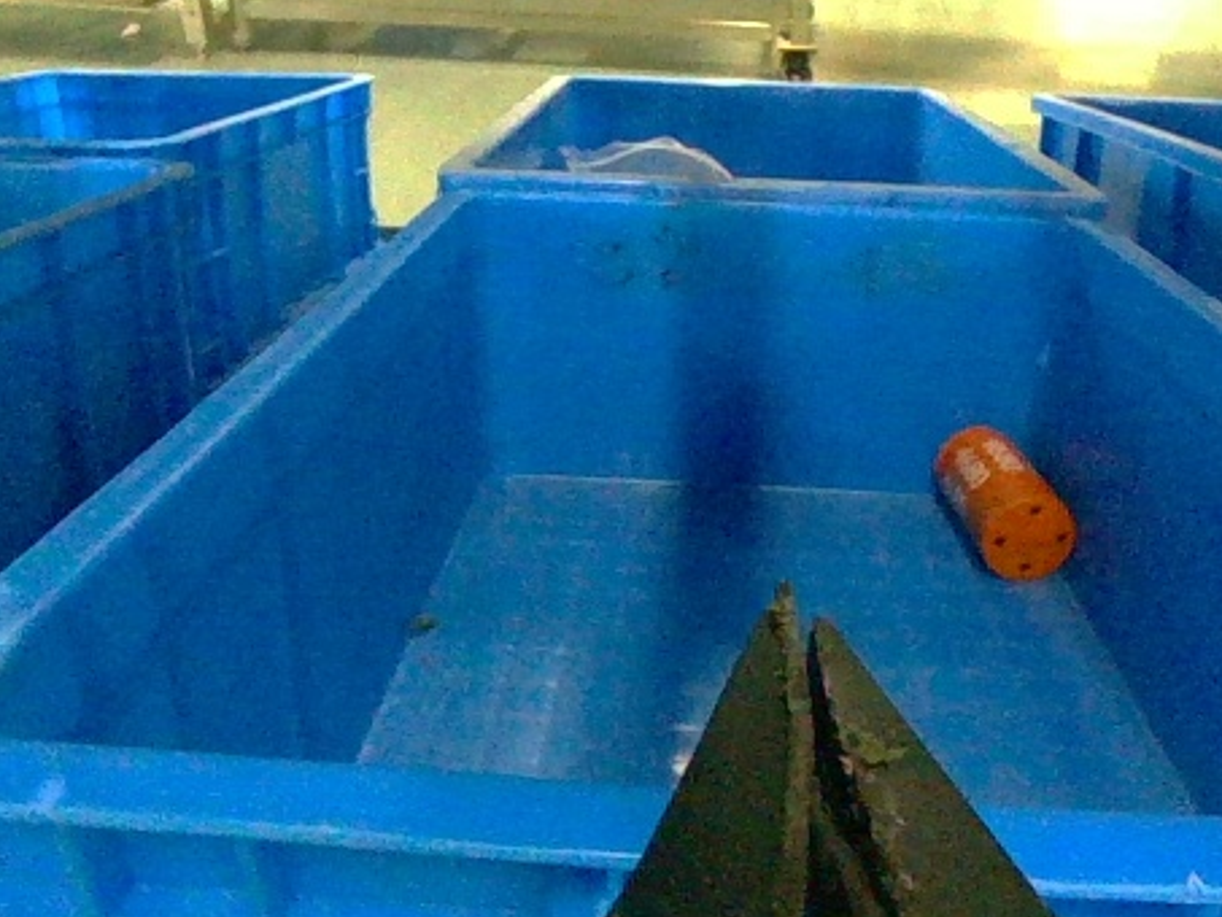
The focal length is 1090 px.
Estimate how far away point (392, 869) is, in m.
0.155
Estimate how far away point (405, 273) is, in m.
0.419
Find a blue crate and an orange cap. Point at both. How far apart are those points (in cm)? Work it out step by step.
Blue crate: pixel (198, 823), depth ≈ 14.7 cm
Orange cap: pixel (1018, 524), depth ≈ 49.2 cm
Difference across the image ≈ 22.3 cm
Depth difference = 49.2 − 14.7 = 34.5 cm
Total distance = √(difference across the image² + depth difference²) = √(22.3² + 34.5²) = 41.1 cm
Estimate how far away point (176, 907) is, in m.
0.159
